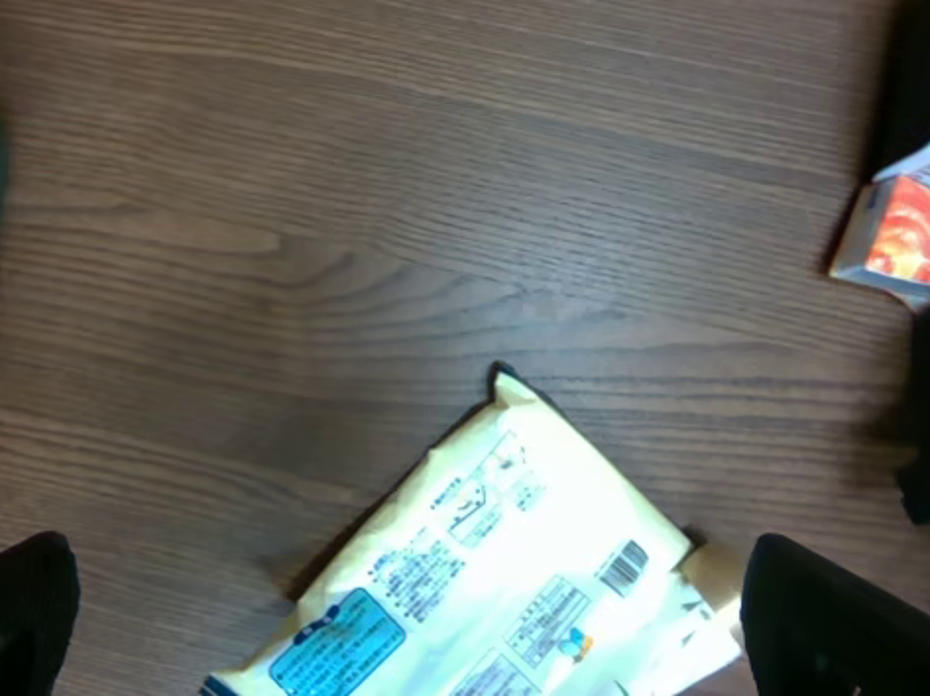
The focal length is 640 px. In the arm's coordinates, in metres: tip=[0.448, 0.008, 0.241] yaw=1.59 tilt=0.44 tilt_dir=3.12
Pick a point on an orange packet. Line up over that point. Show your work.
Orange packet: at (923, 250)
Where the gripper would land: (388, 399)
Gap right in the image ~ 0.266 m
Gap up in the image ~ 0.079 m
Image right, in the arm's axes = (cos(yaw), sin(yaw)) = (cos(1.59), sin(1.59)) = (-0.019, 1.000)
Image up, in the arm's axes = (-sin(yaw), cos(yaw)) = (-1.000, -0.019)
Move = gap right * image right + gap up * image up = 0.266 * (-0.019, 1.000) + 0.079 * (-1.000, -0.019) = (-0.084, 0.264) m
New position = tip + move = (0.448, 0.008) + (-0.084, 0.264) = (0.364, 0.272) m
Length of the move = sqrt((-0.084)**2 + 0.264**2) = 0.277 m
Lined up before the move (within 0.02 m)? 0.277 >= 0.02, so no
